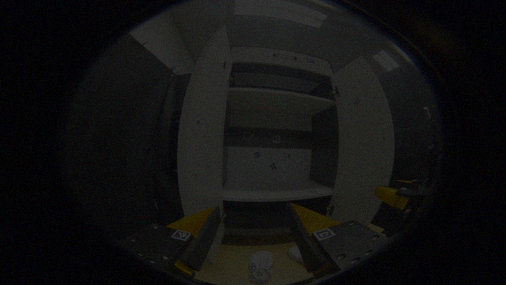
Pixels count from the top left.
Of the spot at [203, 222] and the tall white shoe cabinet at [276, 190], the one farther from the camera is the tall white shoe cabinet at [276, 190].
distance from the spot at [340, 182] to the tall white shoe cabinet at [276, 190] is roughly 268 millimetres
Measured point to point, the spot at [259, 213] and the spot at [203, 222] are 569 millimetres apart.
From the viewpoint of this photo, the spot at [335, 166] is 443 millimetres away.
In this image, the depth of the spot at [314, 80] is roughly 522 millimetres.
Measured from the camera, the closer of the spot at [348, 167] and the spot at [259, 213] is the spot at [348, 167].
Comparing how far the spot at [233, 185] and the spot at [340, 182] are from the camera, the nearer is the spot at [340, 182].
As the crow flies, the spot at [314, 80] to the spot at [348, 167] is 497 millimetres.
